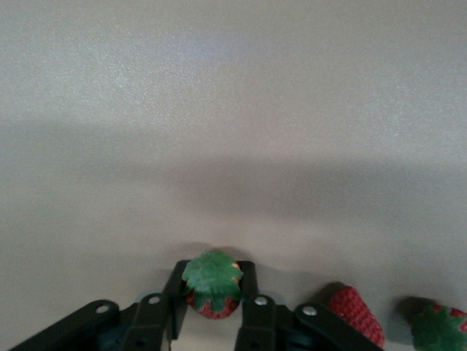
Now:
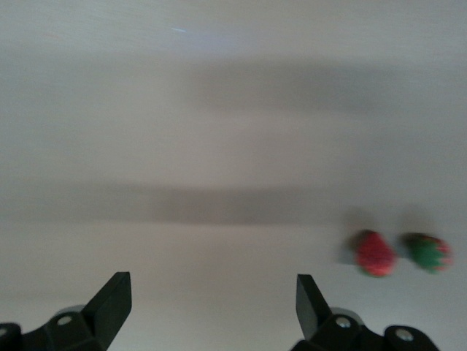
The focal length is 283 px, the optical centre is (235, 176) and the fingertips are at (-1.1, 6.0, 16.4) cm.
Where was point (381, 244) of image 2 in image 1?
[355, 301]
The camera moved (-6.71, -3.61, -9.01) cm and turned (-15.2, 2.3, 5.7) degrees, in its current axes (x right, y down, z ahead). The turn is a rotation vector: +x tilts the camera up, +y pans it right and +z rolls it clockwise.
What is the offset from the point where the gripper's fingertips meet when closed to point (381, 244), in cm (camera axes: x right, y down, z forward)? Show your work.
Same point in image 1: (355, 301)
Lens distortion: small
With the camera's turn undone = (355, 301) rotated by (15.2, -2.3, -5.7) degrees = (341, 207)
Shift in x = 341 - 381 = -40 px
Pixels from centre = 341 - 235 = 106 px
Depth = (focal length * move right - pixels from centre * move ahead) / shift = (283 * (-6.71) - 106 * (-9.01)) / (-40) = (-1898.93 - (-955.06)) / (-40) = -943.87 / (-40) = 23.6 cm
Right of the camera = (x - centre x) * depth / focal length = (381 - 235) * 23.6 / 283 = 12.2 cm
Down from the camera = (y - centre y) * depth / focal length = (244 - 176) * 23.6 / 283 = 5.7 cm
From the fingertips = (right, down, depth) - fingertips = (12.2, 5.7, 23.6) - (-1.1, 6.0, 16.4) = (13.3, -0.3, 7.2) cm
Would closing now pinch that exact spot? no
